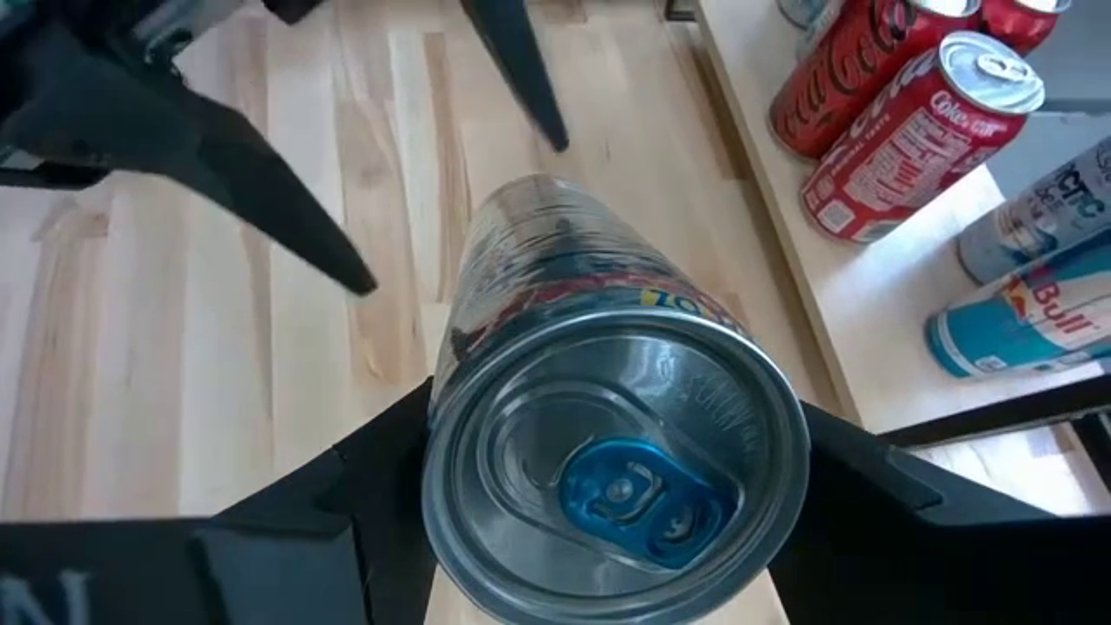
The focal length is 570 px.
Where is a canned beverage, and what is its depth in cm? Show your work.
Location: (1025, 35)
Endpoints: (981, 27), (1052, 27)
Size in the image = 1052 - 981 = 71 px
True size ≈ 4.0 cm
Distance = focal length · true size / size in the image = 570 · 4.0 / 71 = 32.1 cm
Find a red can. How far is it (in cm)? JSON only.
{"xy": [955, 105], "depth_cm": 27.6}
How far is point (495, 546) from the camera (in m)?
0.075
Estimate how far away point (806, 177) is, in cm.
39.1
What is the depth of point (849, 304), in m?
0.361
